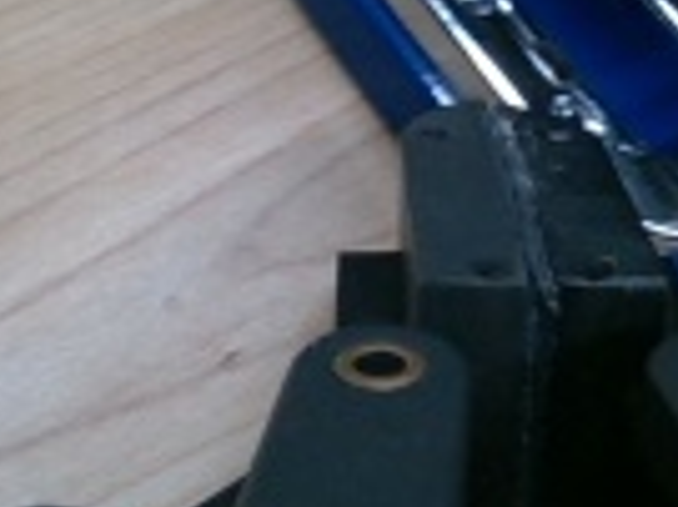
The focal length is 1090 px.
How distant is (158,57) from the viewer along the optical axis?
11.6 cm

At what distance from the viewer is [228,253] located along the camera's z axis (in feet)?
0.36

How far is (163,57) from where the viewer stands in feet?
0.38

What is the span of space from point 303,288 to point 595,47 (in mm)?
38

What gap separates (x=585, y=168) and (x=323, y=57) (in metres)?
0.05

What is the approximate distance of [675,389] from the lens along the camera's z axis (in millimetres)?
62

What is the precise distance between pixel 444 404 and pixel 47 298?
55mm

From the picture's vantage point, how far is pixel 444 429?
0.186 feet

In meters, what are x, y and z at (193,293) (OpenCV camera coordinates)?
(-0.014, 0.004, 0.106)

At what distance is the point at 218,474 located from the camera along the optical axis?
3.92 inches

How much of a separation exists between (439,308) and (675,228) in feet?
0.13

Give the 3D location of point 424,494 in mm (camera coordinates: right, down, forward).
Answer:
(4, 11, 52)

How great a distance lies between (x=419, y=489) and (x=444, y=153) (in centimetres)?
3.7

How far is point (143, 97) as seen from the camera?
114 millimetres

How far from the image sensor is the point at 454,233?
2.87 inches

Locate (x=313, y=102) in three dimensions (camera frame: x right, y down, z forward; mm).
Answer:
(-3, -16, 118)

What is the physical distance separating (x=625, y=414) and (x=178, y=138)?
0.06 meters

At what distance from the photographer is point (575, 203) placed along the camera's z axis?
0.251 feet
